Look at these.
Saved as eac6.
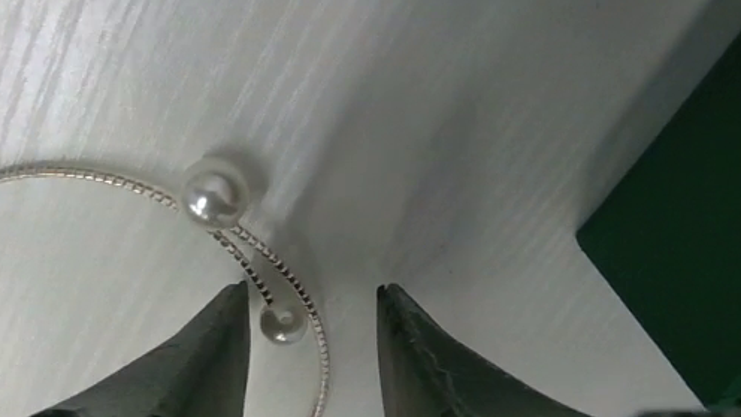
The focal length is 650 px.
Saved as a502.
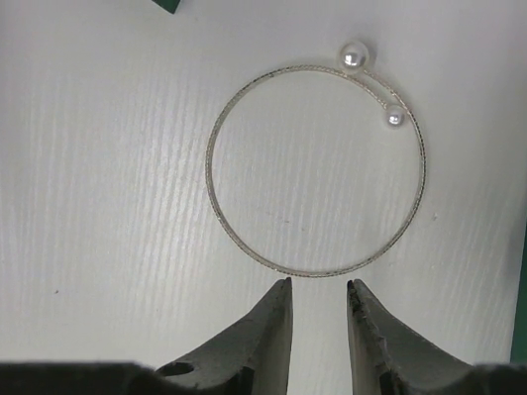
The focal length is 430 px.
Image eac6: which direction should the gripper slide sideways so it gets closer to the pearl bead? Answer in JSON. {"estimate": "left"}
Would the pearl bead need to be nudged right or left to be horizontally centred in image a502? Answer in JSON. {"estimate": "left"}
